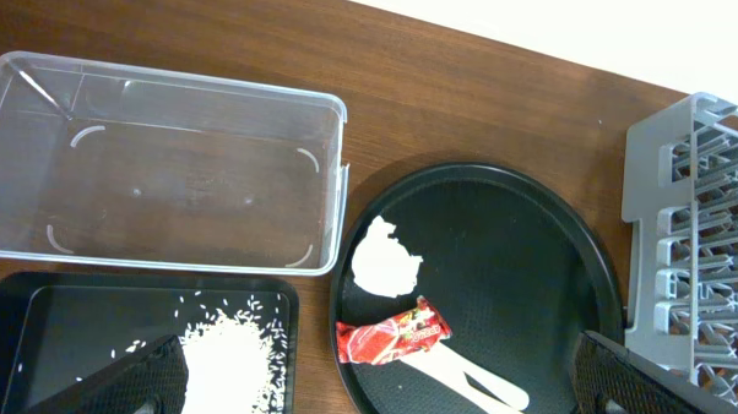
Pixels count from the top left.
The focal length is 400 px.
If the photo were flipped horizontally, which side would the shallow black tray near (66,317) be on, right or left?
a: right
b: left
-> a
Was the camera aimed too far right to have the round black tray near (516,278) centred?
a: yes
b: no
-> b
